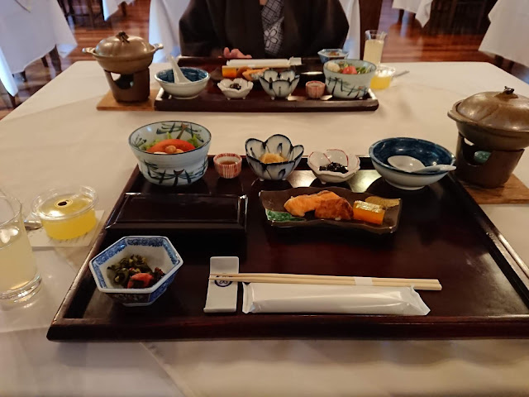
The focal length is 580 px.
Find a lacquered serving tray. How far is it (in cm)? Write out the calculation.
Pixel: (260, 95)
Endpoints: (159, 90), (376, 98)
Span in the image = sqrt((376 - 159)**2 + (98 - 90)**2) = 217 px
True span ~ 42.3 cm
Depth = focal length * true span / span in the image = 580 * 42.3 / 217 = 113.1 cm
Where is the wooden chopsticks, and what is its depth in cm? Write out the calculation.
Pixel: (326, 279)
Endpoints: (209, 275), (440, 286)
Span in the image = sqrt((440 - 209)**2 + (286 - 275)**2) = 231 px
True span ~ 25.7 cm
Depth = focal length * true span / span in the image = 580 * 25.7 / 231 = 64.5 cm
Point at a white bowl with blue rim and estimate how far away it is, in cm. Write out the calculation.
Pixel: (154, 259)
Endpoints: (95, 279), (179, 255)
Span in the image = sqrt((179 - 95)**2 + (279 - 255)**2) = 87 px
True span ~ 9.7 cm
Depth = focal length * true span / span in the image = 580 * 9.7 / 87 = 64.7 cm
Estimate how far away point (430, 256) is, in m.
0.690
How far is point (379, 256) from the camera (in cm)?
69.0
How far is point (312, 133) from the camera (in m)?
1.038
